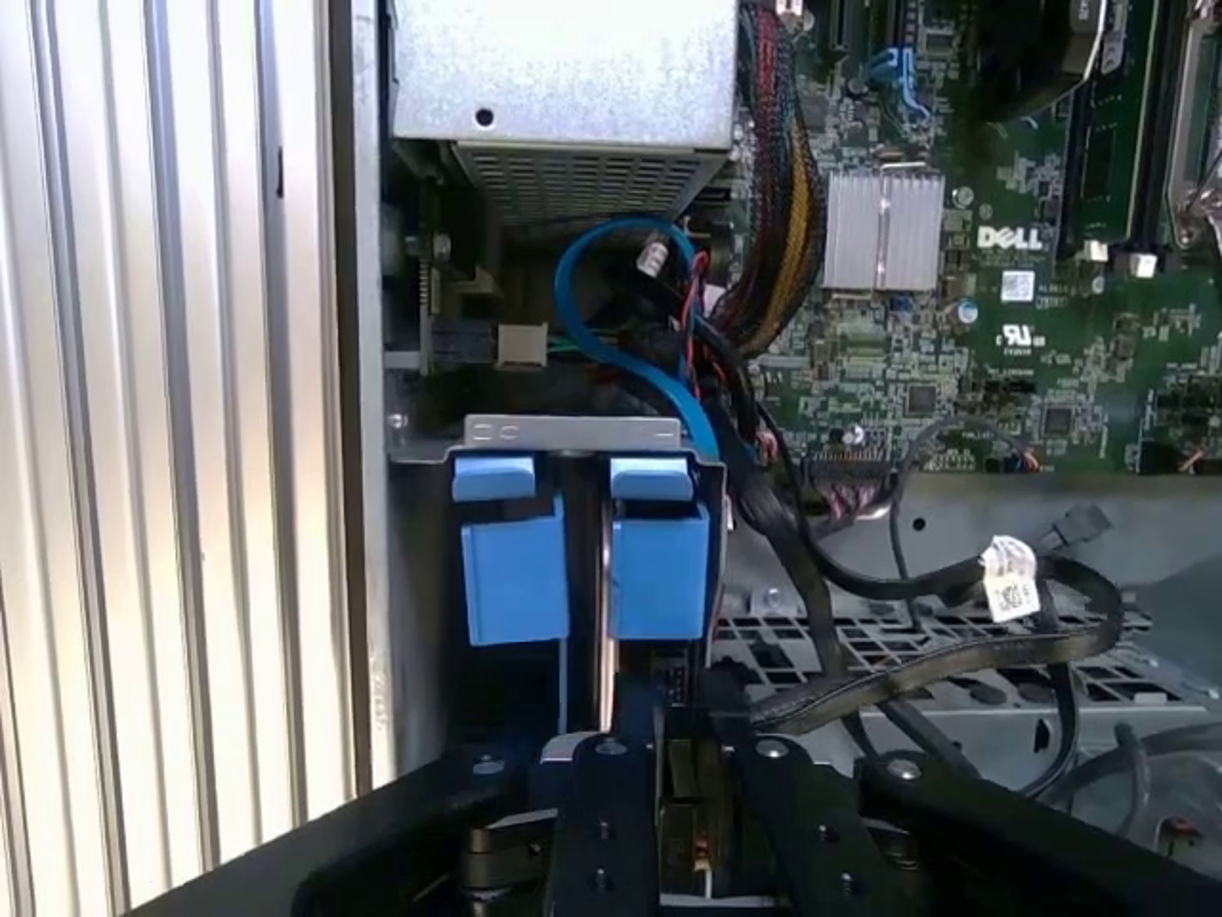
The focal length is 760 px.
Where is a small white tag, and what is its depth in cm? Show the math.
Pixel: (1007, 558)
Edge pixels: (1006, 537), (1014, 618)
Size in pixels = √((1014 - 1006)² + (618 - 537)²) = 81 px
Physical size ≈ 2.1 cm
Distance from the camera = focal length × physical size / size in pixels = 760 × 2.1 / 81 = 19.7 cm
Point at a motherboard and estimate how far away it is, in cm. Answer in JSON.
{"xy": [1066, 325], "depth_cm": 29.5}
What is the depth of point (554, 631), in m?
0.160
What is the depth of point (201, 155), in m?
0.289
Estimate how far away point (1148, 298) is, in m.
0.296
